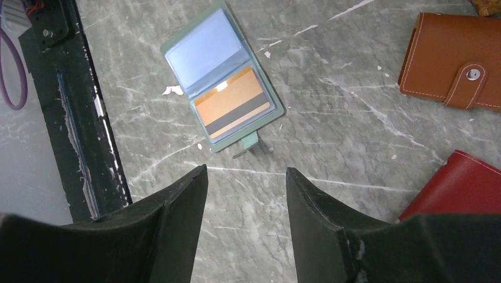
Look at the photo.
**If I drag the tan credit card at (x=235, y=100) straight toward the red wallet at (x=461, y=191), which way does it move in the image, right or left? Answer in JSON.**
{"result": "right"}

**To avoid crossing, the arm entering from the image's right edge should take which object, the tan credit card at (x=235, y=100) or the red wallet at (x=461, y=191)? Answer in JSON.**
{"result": "the red wallet"}

